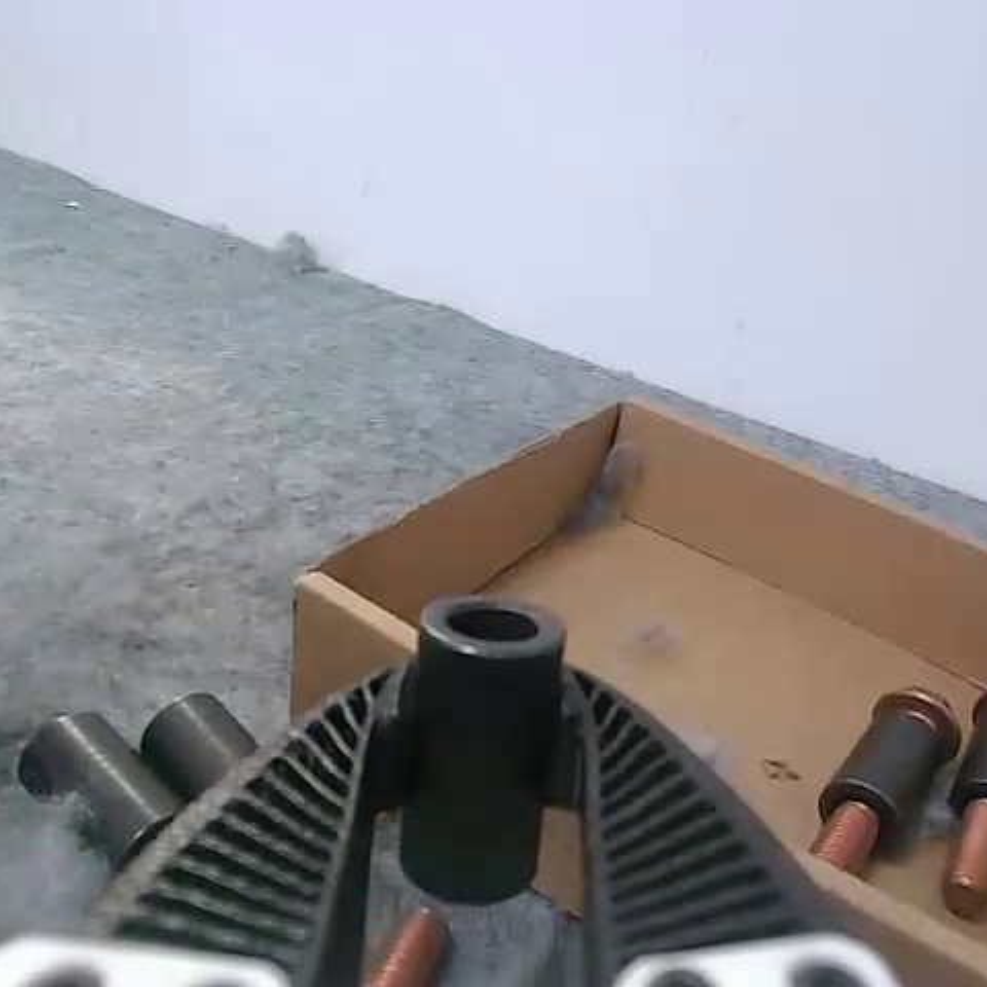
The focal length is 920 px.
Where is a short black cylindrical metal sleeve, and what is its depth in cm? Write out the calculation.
Pixel: (480, 759)
Opposite edges: (461, 903), (499, 599)
Apparent size = sqrt((499 - 461)^2 + (903 - 599)^2) = 306 px
Real size ≈ 3.8 cm
Depth = focal length * real size / apparent size = 920 * 3.8 / 306 = 11.4 cm
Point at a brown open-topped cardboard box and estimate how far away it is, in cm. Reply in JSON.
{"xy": [416, 587], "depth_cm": 23.1}
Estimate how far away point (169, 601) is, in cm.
23.5
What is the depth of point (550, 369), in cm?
43.2
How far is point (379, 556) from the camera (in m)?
0.213
